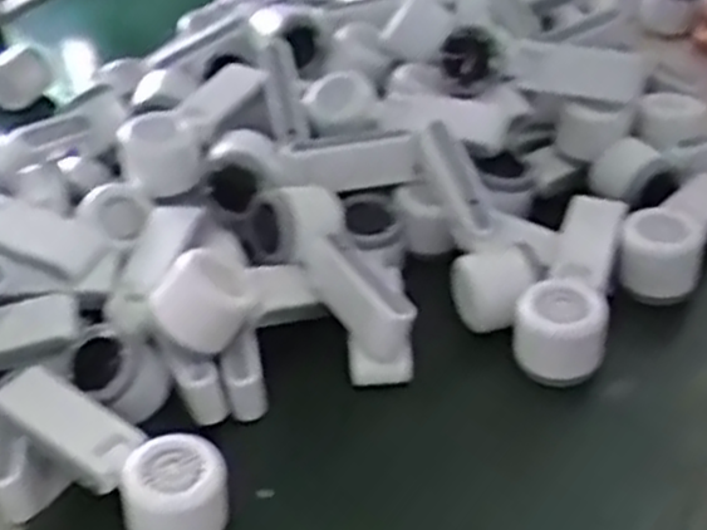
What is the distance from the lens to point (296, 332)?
689 mm

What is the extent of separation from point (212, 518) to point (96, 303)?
20.2cm

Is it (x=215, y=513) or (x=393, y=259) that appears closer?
(x=215, y=513)

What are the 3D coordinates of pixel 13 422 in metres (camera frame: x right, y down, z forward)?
(-0.215, 0.100, 0.605)

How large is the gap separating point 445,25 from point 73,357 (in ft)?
1.48

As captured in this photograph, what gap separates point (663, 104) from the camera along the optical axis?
2.717 feet

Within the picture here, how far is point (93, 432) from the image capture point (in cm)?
59.3

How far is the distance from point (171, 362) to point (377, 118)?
28.0cm

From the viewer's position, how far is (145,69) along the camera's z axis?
0.91 m

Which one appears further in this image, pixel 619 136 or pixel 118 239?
pixel 619 136

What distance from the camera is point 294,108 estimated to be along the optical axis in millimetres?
790

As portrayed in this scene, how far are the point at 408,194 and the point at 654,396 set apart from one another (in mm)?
240

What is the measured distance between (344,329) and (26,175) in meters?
0.32

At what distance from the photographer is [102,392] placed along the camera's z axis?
0.63 meters

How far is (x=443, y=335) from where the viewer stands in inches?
27.50

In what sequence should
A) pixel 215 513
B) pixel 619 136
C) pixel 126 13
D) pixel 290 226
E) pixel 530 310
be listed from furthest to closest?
pixel 126 13 → pixel 619 136 → pixel 290 226 → pixel 530 310 → pixel 215 513

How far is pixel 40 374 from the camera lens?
61.8 cm

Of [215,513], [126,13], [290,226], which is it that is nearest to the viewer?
[215,513]

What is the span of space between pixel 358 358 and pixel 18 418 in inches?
8.99

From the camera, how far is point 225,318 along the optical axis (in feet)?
2.05

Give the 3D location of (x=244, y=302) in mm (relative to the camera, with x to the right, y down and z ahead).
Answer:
(-72, 25, 639)

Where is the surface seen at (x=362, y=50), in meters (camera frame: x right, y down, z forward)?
(0.008, -0.192, 0.872)
